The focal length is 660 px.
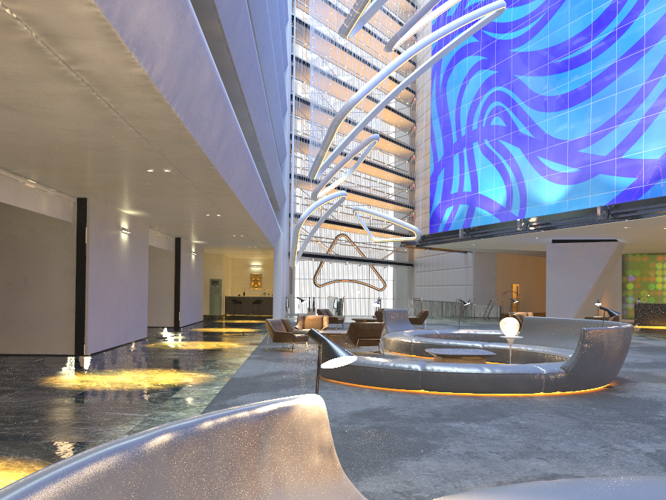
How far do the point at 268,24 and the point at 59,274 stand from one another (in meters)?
9.78

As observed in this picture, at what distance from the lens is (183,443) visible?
2.35m

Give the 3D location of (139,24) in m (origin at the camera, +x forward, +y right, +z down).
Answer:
(5.48, -1.59, -1.85)

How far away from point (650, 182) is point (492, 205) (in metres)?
10.2

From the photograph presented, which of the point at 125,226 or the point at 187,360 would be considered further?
the point at 125,226

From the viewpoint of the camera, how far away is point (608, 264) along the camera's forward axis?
1232 inches

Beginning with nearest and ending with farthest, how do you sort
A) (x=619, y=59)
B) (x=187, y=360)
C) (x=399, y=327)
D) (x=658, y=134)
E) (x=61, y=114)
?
(x=61, y=114) < (x=187, y=360) < (x=399, y=327) < (x=658, y=134) < (x=619, y=59)

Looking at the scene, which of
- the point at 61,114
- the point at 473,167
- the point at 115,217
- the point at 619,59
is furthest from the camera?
the point at 473,167

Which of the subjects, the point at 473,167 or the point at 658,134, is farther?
the point at 473,167

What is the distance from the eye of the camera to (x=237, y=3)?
1169 cm

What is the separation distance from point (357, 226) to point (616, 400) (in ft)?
137

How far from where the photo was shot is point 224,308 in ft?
126

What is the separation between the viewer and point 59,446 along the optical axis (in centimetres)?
600

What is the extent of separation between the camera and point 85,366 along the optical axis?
12177mm

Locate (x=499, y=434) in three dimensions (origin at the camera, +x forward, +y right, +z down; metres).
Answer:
(6.82, 1.74, 1.93)

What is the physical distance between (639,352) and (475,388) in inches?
376

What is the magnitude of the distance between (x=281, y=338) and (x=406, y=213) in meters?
48.1

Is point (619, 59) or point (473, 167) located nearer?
point (619, 59)

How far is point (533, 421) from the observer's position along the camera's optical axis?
7573 mm

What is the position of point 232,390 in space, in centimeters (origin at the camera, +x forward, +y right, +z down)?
(951, -148, 206)

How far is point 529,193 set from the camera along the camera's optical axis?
31.4 meters

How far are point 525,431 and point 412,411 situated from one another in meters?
1.52

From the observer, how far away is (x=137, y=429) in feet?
22.3
